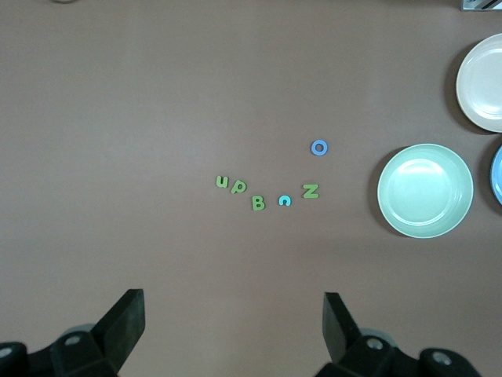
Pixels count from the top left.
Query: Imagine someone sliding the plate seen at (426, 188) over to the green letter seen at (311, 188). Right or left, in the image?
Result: left
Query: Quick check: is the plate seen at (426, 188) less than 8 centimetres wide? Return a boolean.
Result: false
